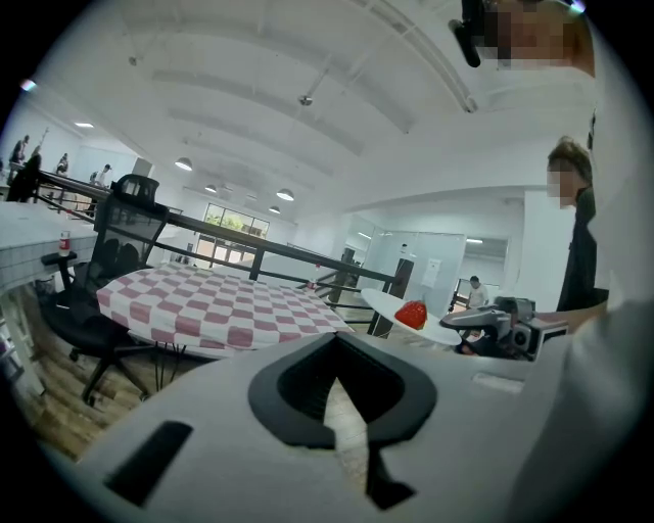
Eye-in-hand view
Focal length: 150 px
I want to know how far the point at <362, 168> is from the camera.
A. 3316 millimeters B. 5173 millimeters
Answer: A.
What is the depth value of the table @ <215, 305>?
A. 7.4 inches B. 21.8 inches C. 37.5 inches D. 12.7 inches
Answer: B.
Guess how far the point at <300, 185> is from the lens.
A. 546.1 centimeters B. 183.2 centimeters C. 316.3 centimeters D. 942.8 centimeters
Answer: A.
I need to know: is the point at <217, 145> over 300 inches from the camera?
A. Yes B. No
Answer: B.
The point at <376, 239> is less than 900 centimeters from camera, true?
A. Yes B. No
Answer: A.
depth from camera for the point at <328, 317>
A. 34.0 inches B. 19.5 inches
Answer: A.
